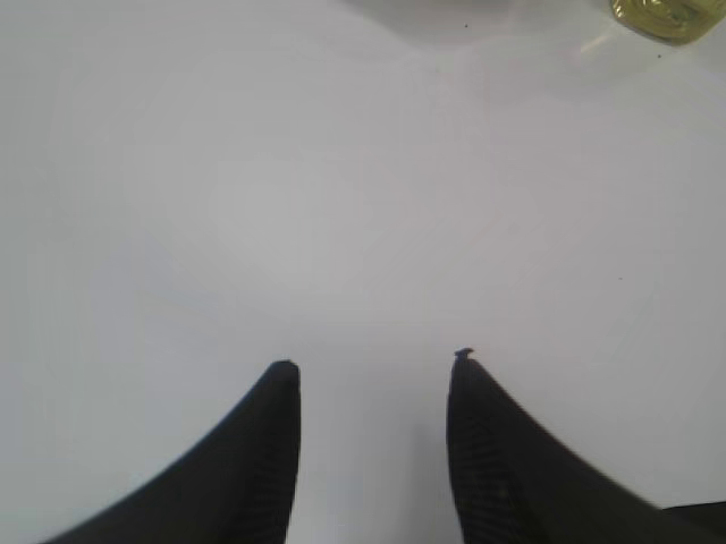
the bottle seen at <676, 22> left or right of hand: Right
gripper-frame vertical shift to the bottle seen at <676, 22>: Up by 0.08 m
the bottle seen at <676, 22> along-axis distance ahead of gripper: 0.25 m
